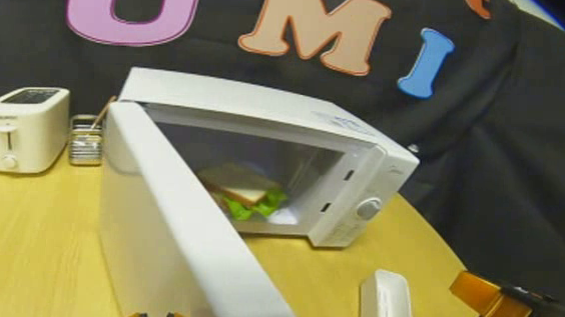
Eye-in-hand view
Compute the depth of the surface at (18, 60) in camera coordinates. Answer: around 50.8cm
Give a pixel on the small utensil holder, and its distance along the optical axis in centimetres. Answer: (85, 139), 57.4cm
Depth reading at the white toaster? Answer: around 40.8cm
white microwave visible? Answer: yes
